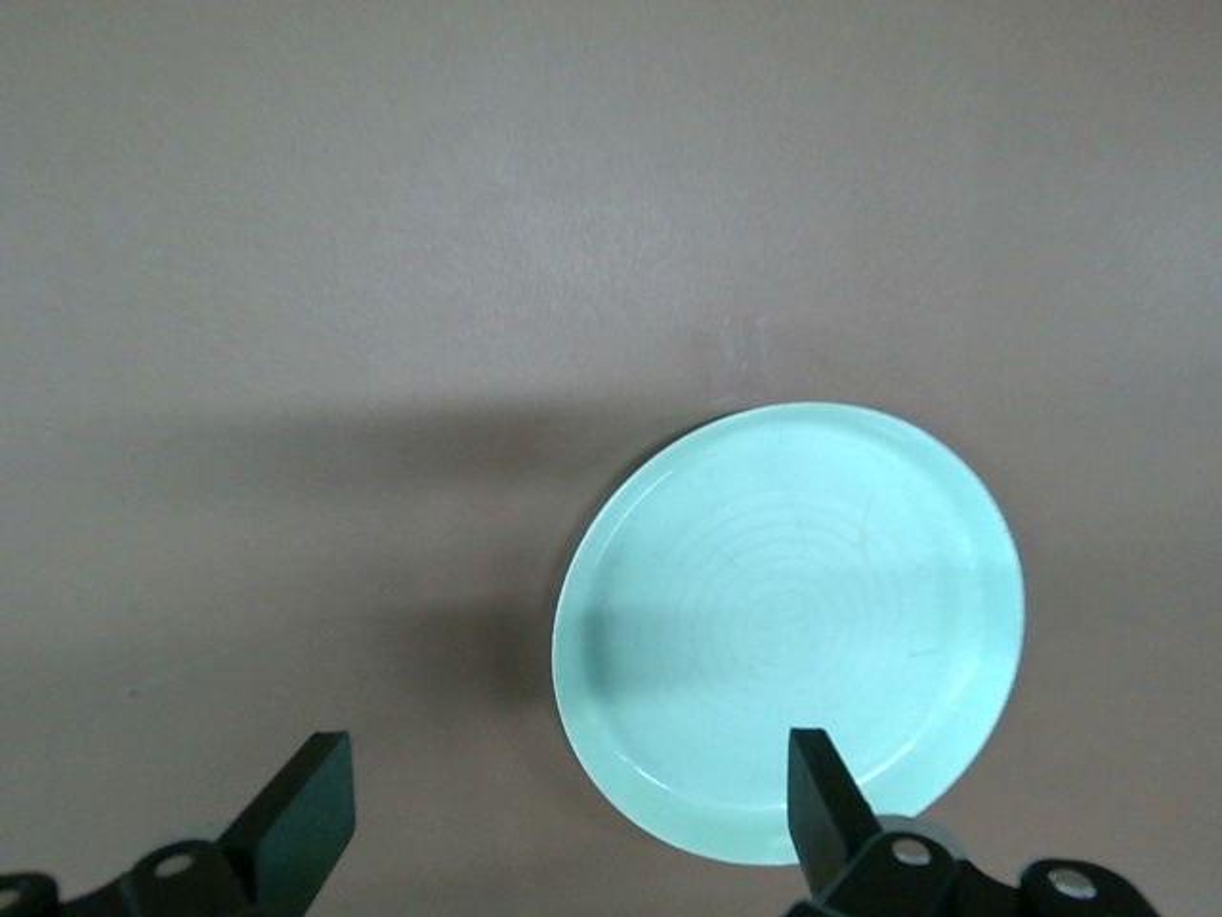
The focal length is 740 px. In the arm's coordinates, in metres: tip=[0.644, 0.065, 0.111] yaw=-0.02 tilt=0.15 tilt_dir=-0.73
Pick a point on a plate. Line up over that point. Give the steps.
Plate: at (804, 564)
Spot straight below the gripper: (553, 575)
Offset right in the image ≈ 0.097 m
Offset up in the image ≈ -0.001 m
Image right, in the arm's axes = (cos(yaw), sin(yaw)) = (cos(-0.02), sin(-0.02)) = (1.000, -0.020)
Image up, in the arm's axes = (-sin(yaw), cos(yaw)) = (0.020, 1.000)
Move = offset right × image right + offset up × image up = 0.097 × (1.000, -0.020) + (-0.001) × (0.020, 1.000) = (0.097, -0.003) m
Target = tip + move = (0.644, 0.065) + (0.097, -0.003) = (0.741, 0.062) m
Distance to move = √(0.097² + (-0.003)²) = 0.097 m
Lined up to begin with (within 0.02 m)? 0.097 ≥ 0.02, so no
